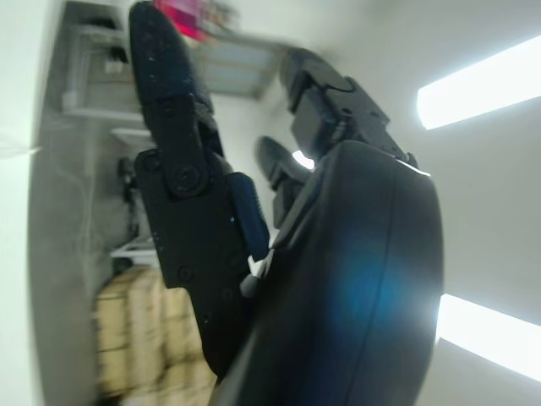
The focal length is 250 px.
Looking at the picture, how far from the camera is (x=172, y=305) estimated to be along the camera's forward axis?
289.6 centimetres

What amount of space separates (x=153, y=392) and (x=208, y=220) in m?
3.505

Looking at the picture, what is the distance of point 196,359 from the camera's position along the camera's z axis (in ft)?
9.391

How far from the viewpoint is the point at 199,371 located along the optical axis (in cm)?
278.6

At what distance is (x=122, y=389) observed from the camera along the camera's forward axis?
270.5 cm

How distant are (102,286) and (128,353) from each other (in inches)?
31.12

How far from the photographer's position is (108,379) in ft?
8.917

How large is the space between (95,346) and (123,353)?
0.292 meters

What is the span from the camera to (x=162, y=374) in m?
2.792

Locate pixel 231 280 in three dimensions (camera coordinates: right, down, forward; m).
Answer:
(-0.009, 0.023, 0.073)

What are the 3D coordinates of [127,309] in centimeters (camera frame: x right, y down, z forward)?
(-147.2, 118.0, 274.9)

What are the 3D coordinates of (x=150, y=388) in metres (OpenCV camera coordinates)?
(-1.213, 2.019, 2.700)

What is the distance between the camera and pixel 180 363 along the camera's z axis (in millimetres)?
2831

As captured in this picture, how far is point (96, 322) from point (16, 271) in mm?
2913

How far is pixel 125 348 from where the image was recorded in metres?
2.738

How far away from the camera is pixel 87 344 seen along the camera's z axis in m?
2.538
